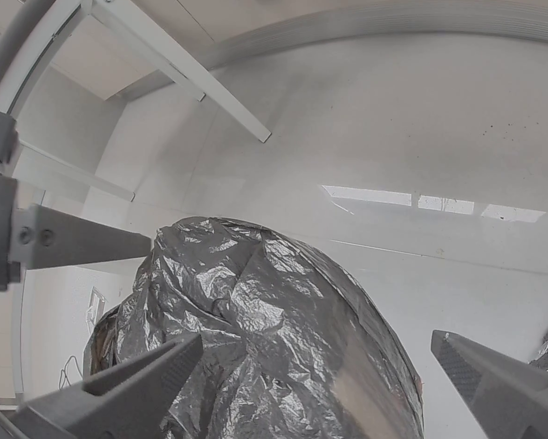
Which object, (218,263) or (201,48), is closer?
(218,263)

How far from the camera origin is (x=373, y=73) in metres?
0.395

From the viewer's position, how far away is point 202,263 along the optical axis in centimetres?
12.8

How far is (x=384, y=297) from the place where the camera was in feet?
0.962

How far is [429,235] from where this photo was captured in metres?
0.282

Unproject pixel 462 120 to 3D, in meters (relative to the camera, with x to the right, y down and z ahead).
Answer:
(0.289, -0.156, 0.289)

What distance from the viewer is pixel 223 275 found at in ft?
0.391

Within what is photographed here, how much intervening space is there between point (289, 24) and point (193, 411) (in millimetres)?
652

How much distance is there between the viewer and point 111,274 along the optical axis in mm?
682

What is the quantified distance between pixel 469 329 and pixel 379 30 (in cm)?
57.9

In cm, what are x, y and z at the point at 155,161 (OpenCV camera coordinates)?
(-36.3, -17.4, 69.9)

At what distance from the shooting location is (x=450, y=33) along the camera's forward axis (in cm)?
32.8

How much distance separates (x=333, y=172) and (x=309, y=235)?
4.37 inches

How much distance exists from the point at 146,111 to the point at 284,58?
24.78 inches

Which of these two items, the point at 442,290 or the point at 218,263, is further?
the point at 442,290

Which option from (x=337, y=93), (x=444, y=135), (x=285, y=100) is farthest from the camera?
(x=285, y=100)

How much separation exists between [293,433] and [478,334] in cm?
28.3

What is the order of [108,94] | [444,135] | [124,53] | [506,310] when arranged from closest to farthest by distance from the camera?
1. [506,310]
2. [444,135]
3. [124,53]
4. [108,94]

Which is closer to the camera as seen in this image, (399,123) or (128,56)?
(399,123)

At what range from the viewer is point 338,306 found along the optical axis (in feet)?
0.332

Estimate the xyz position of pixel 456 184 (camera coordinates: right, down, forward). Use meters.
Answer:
(0.254, -0.049, 0.276)

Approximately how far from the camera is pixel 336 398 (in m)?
0.075

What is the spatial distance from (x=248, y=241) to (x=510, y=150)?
385 millimetres
